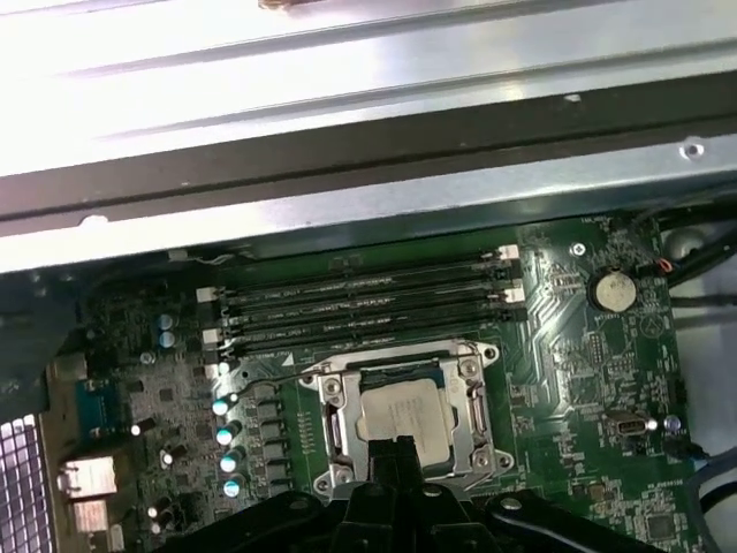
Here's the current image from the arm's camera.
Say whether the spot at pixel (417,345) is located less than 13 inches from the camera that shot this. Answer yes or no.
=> Yes.
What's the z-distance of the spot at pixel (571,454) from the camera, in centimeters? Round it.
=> Maybe 23 centimeters.
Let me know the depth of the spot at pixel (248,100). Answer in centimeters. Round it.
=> It's 26 centimeters away.
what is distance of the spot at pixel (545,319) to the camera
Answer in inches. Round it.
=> Estimated at 9 inches.
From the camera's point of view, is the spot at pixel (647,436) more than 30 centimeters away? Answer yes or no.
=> No.
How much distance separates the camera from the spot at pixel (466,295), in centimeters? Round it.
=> Approximately 23 centimeters.
